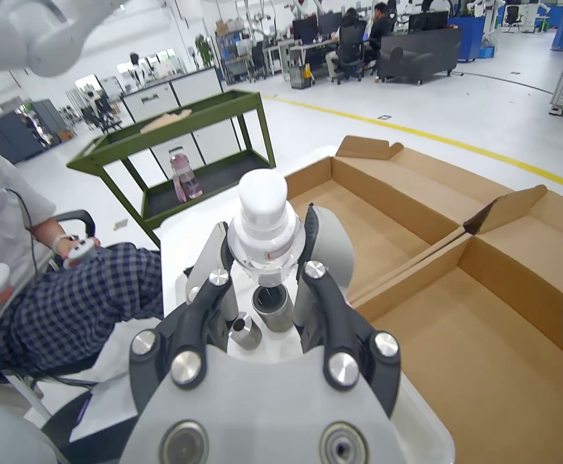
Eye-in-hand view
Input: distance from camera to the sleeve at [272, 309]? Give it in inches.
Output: Approximately 10.6 in.
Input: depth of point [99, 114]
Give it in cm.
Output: Approximately 426.3 cm.
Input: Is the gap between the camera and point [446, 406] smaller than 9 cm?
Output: No.
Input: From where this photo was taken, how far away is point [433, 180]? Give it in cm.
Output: Approximately 48.8 cm.
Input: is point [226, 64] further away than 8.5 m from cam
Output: No.
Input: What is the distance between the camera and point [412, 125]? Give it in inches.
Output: Approximately 80.8 in.
